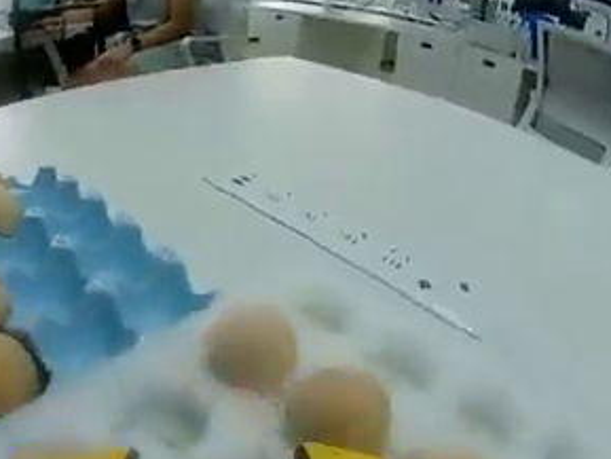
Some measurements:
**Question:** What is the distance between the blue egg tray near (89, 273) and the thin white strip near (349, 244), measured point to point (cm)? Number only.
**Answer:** 19.8

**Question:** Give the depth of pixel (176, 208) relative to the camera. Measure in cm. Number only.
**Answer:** 36.7

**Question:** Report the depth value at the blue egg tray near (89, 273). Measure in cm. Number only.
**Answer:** 23.5

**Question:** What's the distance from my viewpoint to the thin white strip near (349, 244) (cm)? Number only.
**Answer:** 35.1

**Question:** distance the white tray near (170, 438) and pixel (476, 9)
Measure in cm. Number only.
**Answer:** 611.0

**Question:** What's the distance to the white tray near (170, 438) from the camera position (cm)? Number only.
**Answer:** 15.5

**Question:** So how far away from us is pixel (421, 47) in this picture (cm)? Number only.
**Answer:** 243.2

